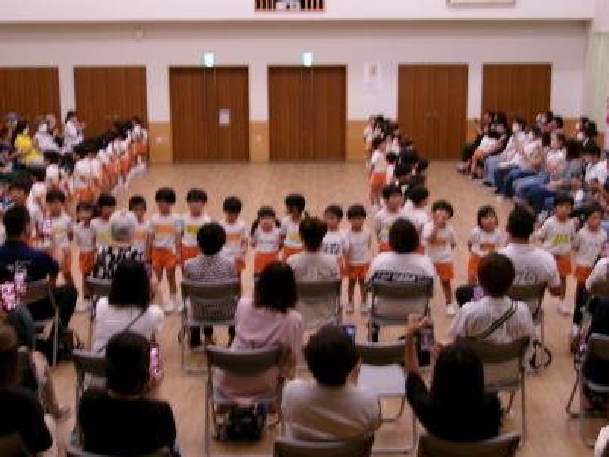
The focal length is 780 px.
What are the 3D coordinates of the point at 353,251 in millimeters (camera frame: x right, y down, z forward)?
(412, 191, 6581)

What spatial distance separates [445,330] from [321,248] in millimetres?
1617

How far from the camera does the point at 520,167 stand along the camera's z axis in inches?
473

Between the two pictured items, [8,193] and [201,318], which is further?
[8,193]

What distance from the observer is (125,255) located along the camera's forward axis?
19.0 ft

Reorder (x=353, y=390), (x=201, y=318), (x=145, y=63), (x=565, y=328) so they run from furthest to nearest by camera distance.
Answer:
1. (x=145, y=63)
2. (x=565, y=328)
3. (x=201, y=318)
4. (x=353, y=390)

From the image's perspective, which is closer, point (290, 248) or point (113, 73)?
point (290, 248)

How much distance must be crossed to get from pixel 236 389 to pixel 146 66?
12912mm

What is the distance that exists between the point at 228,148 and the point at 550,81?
22.9 ft

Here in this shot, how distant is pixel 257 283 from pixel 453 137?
13.0 meters

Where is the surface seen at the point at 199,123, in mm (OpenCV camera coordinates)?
(-2246, -2250, 16591)

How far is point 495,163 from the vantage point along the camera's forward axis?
508 inches

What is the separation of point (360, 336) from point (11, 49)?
1237 cm

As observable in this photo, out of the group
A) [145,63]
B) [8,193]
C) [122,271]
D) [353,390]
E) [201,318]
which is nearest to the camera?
[353,390]

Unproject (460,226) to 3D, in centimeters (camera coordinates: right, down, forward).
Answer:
(207, -2, 1028)

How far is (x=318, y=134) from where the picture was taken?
16694mm

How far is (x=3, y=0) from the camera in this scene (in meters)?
14.8

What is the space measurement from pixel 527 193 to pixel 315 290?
6516mm

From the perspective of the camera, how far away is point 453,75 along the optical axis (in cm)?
1627

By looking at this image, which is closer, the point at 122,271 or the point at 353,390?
the point at 353,390

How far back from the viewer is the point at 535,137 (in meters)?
12.5

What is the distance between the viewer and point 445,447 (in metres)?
3.14

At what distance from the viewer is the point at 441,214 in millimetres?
6416
